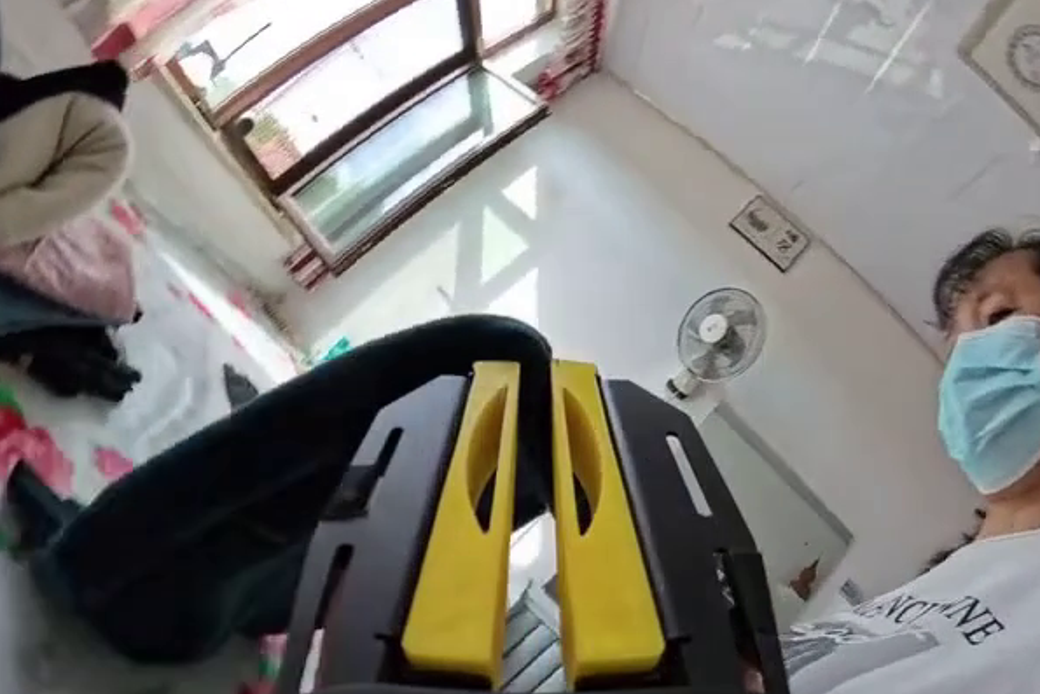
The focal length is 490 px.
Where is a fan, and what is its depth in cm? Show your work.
Pixel: (722, 331)
Edges: (712, 381), (731, 286)
Apparent span = √((731 − 712)² + (381 − 286)²) = 97 px
Physical span ≈ 45.8 cm
Depth = focal length × physical span / apparent span = 490 × 45.8 / 97 = 231.4 cm
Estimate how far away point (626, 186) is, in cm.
259.5
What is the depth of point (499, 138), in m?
2.403
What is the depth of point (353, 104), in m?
2.181
